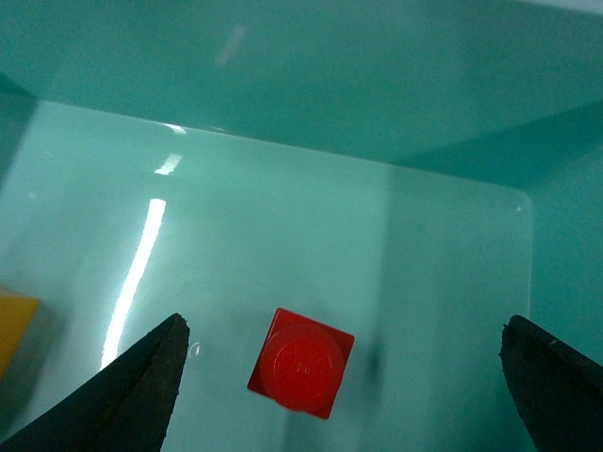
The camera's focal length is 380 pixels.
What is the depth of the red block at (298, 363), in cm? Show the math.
Physical span ≈ 2.8 cm
Opposite edges: (261, 349), (341, 380)
Span in the image = √((341 - 261)² + (380 - 349)²) = 86 px
Distance = focal length · physical span / span in the image = 380 · 2.8 / 86 = 12.4 cm
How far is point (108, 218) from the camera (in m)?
0.186
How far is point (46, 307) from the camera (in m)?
0.174
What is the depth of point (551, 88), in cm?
12.4
